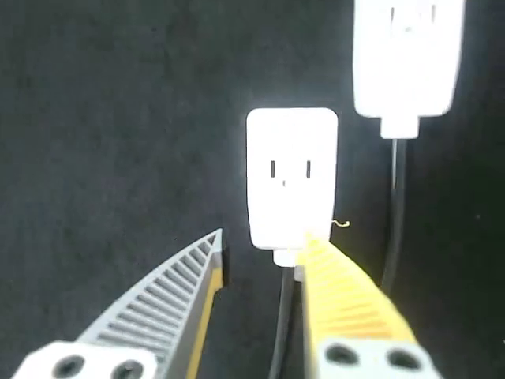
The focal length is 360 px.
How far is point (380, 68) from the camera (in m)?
0.114
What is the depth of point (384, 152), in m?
0.135
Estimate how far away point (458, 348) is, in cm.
14.3
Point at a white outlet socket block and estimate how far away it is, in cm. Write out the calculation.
Location: (292, 141)
Endpoints: (292, 108), (292, 266)
Apparent span = 266 − 108 = 158 px
True span ≈ 5.5 cm
Depth = focal length × true span / apparent span = 360 × 5.5 / 158 = 12.5 cm
